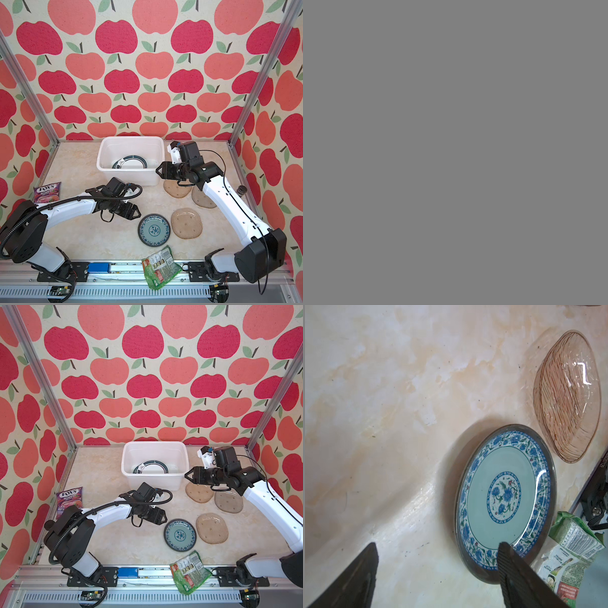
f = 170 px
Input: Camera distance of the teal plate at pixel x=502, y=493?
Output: Around 18.8 centimeters.
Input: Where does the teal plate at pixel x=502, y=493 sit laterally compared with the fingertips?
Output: 7.2 centimeters to the right, approximately.
